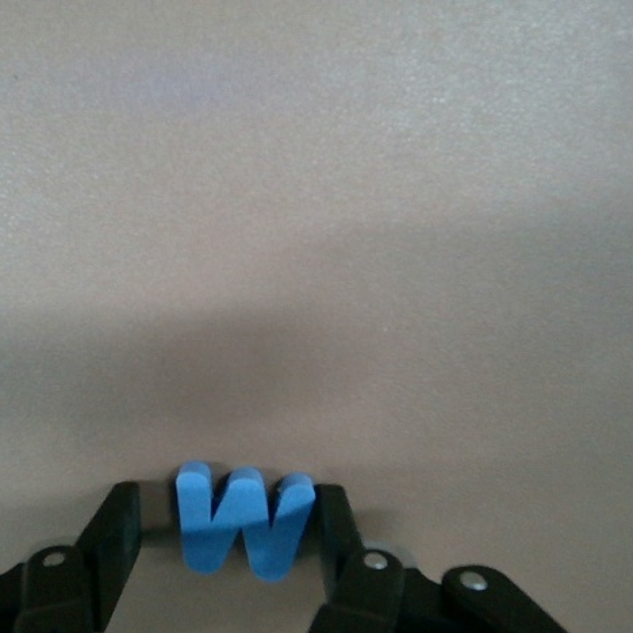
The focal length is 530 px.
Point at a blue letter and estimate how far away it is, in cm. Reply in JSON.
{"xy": [208, 528], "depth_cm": 14.2}
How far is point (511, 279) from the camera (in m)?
0.14
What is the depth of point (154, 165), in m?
0.13
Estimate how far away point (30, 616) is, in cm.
8.8
